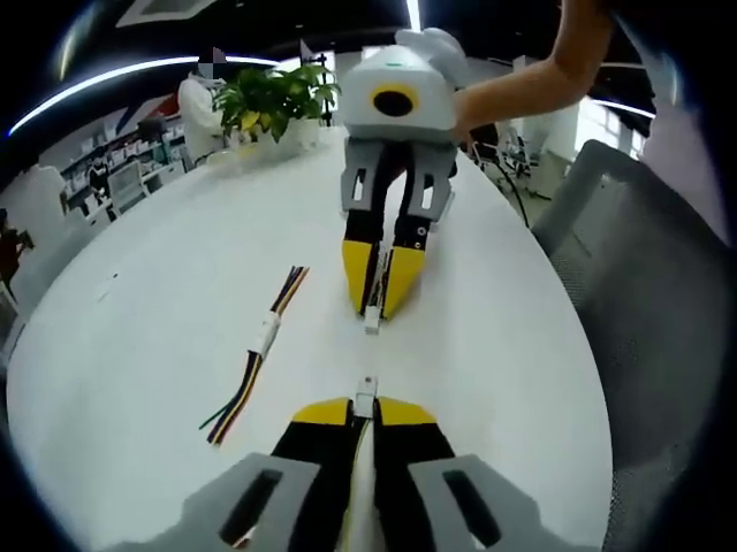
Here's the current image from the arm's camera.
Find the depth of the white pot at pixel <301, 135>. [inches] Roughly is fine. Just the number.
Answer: 22
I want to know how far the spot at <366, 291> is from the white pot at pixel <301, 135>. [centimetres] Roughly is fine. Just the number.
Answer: 61
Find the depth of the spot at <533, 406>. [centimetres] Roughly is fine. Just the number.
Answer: 11
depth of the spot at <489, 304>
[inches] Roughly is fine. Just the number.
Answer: 7
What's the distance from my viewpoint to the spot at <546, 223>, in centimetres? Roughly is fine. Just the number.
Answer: 25
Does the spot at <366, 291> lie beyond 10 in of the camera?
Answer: No
